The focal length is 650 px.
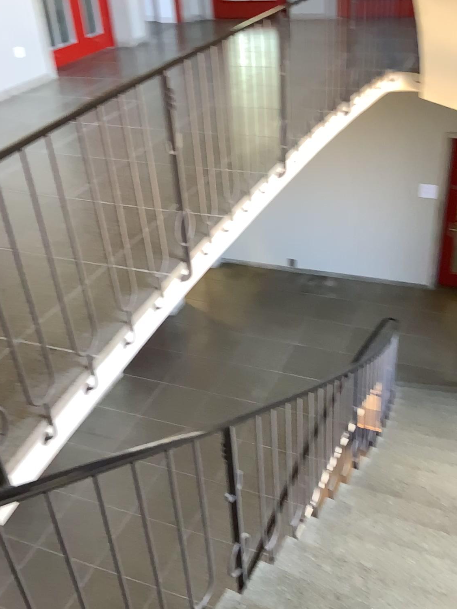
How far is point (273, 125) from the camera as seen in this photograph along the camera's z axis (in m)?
4.01

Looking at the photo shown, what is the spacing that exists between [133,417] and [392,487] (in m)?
2.18

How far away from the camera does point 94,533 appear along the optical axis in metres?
1.75

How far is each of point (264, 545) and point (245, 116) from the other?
7.92 feet

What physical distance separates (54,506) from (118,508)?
8.1 inches

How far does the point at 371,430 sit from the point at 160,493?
2698mm

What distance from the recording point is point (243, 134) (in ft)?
12.6

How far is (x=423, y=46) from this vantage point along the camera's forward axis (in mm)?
4078

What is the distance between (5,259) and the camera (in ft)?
9.89

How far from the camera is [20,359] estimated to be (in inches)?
98.0

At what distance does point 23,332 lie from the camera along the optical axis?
260cm

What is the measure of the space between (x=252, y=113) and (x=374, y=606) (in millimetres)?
2752

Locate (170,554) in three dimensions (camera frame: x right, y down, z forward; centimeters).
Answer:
(-19, 81, 211)

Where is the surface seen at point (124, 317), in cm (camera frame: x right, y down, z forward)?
(-46, 6, 286)

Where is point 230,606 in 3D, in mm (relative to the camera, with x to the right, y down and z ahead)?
(10, 1207, 2587)

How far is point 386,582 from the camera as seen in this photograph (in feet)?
9.64

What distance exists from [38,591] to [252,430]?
122 centimetres

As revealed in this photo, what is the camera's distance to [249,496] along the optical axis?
2.69m
